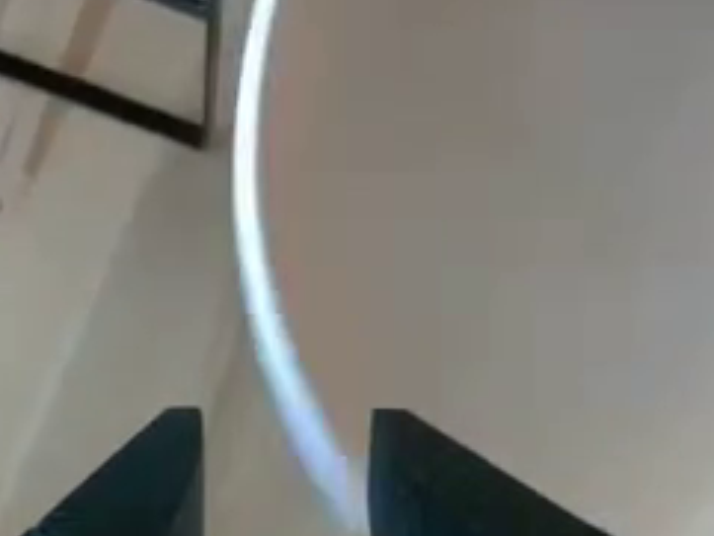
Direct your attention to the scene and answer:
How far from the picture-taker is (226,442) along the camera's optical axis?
1.279 feet

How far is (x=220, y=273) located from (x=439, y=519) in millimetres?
330

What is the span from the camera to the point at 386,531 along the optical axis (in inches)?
3.82

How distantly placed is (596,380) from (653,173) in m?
0.055

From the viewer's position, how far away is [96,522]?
0.073 m

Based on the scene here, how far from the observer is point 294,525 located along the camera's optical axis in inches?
15.27

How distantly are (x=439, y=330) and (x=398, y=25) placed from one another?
65 mm

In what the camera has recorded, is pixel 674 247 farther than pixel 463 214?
Yes

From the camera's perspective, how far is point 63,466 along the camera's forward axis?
0.375 meters

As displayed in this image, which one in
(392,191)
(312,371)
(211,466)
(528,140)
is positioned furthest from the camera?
(211,466)

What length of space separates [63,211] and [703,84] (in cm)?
25.8

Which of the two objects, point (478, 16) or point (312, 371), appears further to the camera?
point (478, 16)

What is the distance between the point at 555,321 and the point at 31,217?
0.251m

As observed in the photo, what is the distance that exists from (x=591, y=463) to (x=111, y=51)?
0.296m

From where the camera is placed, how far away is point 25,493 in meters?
0.369

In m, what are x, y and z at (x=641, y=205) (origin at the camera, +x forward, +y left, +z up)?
(0.240, -0.066, 0.015)

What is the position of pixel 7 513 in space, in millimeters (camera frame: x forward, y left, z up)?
(366, 140, -99)

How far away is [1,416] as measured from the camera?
1.229ft

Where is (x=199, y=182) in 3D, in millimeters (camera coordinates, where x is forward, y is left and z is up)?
(413, 69, 37)

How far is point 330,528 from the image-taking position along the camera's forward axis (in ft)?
1.281

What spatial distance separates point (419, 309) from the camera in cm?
20.7

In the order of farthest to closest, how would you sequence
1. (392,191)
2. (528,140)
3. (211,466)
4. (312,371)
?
1. (211,466)
2. (528,140)
3. (392,191)
4. (312,371)

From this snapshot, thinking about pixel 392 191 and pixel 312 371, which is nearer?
pixel 312 371
